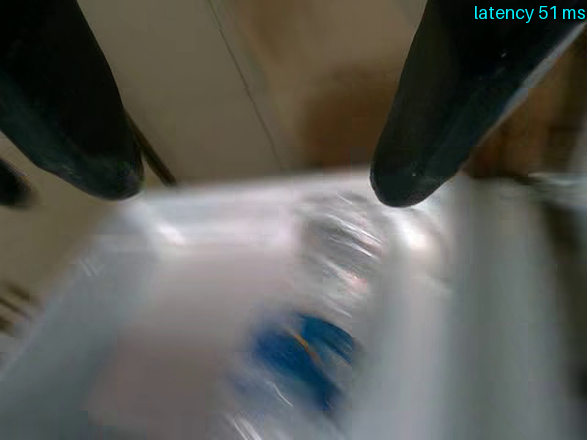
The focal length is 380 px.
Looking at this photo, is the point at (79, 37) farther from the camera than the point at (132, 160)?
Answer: No
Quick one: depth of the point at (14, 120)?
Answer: 6.3 cm
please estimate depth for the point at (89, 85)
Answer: 7.5 cm
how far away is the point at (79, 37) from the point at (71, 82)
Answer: 1.0 cm
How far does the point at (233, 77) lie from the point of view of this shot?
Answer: 93.6 cm
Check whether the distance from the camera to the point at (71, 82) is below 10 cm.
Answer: Yes
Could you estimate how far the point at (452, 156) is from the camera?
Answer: 6.8 cm
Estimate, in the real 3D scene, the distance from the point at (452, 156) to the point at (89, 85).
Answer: 7.2 cm
